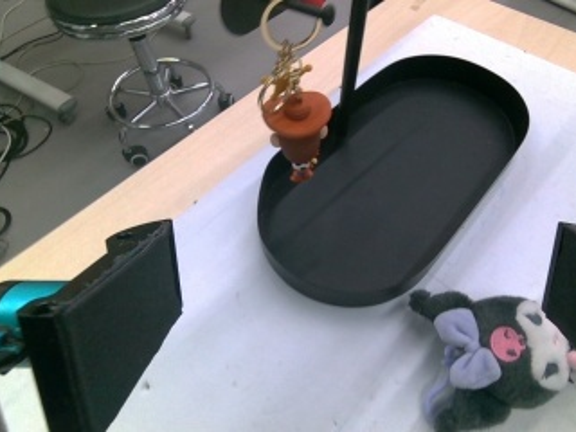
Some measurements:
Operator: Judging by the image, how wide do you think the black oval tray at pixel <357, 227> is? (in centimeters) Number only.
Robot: 14.4
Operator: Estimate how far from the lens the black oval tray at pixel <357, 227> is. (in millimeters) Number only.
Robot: 324
